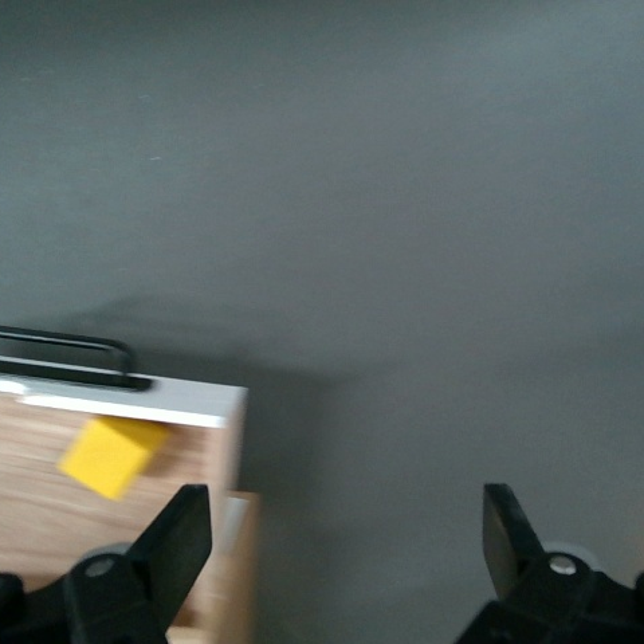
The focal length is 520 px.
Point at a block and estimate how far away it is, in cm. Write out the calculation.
Position in the image: (114, 448)
Edge pixels: (84, 429), (142, 469)
Size in pixels = sqrt((142 - 84)**2 + (469 - 429)**2) = 70 px
Physical size ~ 5.2 cm
Depth = focal length * physical size / size in pixels = 520 * 5.2 / 70 = 38.6 cm
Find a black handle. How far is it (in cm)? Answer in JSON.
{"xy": [120, 376], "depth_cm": 40.3}
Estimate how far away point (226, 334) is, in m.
0.534
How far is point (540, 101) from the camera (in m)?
0.504
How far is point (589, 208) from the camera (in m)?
0.529
